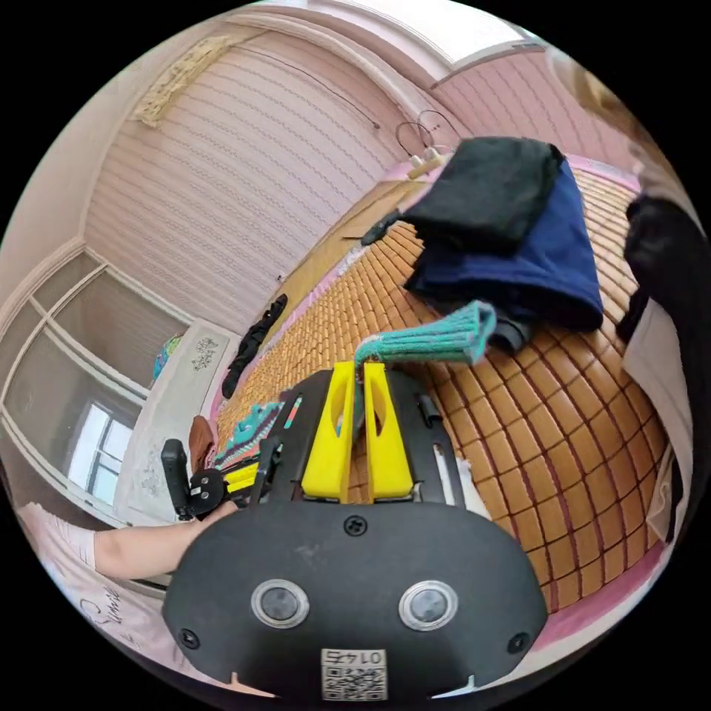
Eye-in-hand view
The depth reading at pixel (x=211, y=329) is 6 ft.
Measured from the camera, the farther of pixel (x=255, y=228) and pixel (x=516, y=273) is pixel (x=255, y=228).
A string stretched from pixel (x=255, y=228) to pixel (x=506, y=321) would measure 6 ft.
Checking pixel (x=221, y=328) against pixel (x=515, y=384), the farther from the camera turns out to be pixel (x=221, y=328).
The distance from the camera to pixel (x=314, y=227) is 5 ft.
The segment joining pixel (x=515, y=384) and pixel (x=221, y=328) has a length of 8 ft.
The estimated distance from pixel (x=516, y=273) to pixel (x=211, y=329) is 7 ft.
